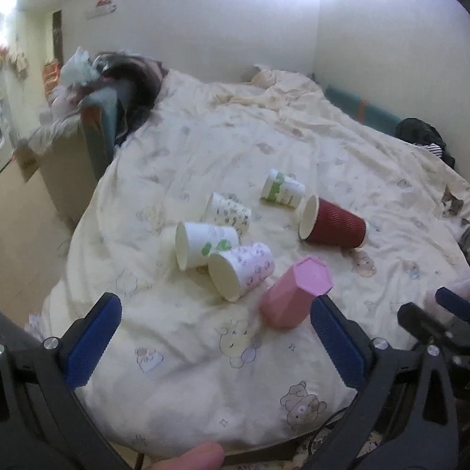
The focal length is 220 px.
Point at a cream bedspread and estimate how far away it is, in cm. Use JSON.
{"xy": [250, 162], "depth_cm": 58.5}
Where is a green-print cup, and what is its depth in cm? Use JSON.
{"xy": [282, 188], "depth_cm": 43.6}
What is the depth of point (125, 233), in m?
0.349
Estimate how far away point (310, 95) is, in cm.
110.7
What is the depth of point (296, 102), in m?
1.124
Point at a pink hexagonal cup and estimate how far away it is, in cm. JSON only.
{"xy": [293, 295], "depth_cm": 22.0}
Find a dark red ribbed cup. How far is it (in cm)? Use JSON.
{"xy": [333, 225], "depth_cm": 35.7}
